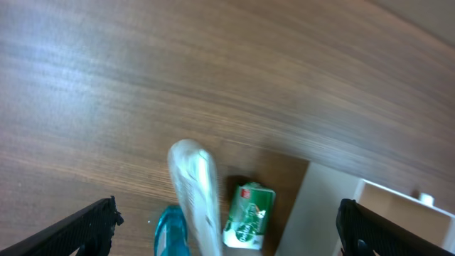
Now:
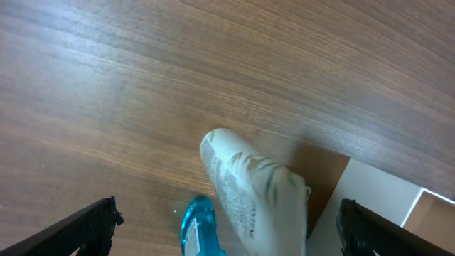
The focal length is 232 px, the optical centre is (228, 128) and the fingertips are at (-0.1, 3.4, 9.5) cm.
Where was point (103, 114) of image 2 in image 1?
[78, 133]
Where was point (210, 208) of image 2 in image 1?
[180, 215]
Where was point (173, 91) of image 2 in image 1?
[143, 109]
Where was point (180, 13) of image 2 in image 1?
[146, 42]
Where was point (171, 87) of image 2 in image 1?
[141, 106]
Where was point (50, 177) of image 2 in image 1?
[26, 195]
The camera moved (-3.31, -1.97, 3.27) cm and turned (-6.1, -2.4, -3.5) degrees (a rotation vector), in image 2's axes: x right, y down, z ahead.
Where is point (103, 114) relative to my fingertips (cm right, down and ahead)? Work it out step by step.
In image 1: (78, 133)
Lens distortion: small
Corrected for the turn = (78, 133) rotated by (6.1, 2.4, 3.5) degrees = (91, 100)
Parallax in y = 100 - 114 = -14 px
Pixels from centre = 100 - 128 = -28 px
Depth = (focal length * move down - pixels from centre * move ahead) / parallax = (232 * (-1.97) - (-28) * 3.27) / (-14) = (-457.04 - (-91.56)) / (-14) = -365.48 / (-14) = 26.1 cm
Right of the camera = (x - centre x) * depth / focal length = (103 - 228) * 26.1 / 232 = -14.1 cm
Down from the camera = (y - centre y) * depth / focal length = (114 - 128) * 26.1 / 232 = -1.6 cm
Offset = (right, down, depth) - fingertips = (-14.1, -1.6, 26.1) - (-0.1, 3.4, 9.5) = (-14.0, -5.0, 16.6) cm
Would closing now pinch that exact spot? no
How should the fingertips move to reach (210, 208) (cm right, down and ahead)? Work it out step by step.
In image 1: (180, 215)
Lens distortion: small
Corrected for the turn = (180, 215) rotated by (6.1, 2.4, 3.5) degrees = (187, 185)
Parallax in x = 187 - 210 = -23 px
Pixels from centre = 187 - 228 = -41 px
Depth = (focal length * move right - pixels from centre * move ahead) / parallax = (232 * (-3.31) - (-41) * 3.27) / (-23) = (-767.92 - (-134.07)) / (-23) = -633.85 / (-23) = 27.6 cm
Right of the camera = (x - centre x) * depth / focal length = (210 - 228) * 27.6 / 232 = -2.1 cm
Down from the camera = (y - centre y) * depth / focal length = (208 - 128) * 27.6 / 232 = 9.5 cm
Offset = (right, down, depth) - fingertips = (-2.1, 9.5, 27.6) - (-0.1, 3.4, 9.5) = (-2.0, 6.1, 18.1) cm
Would closing now pinch that exact spot? no
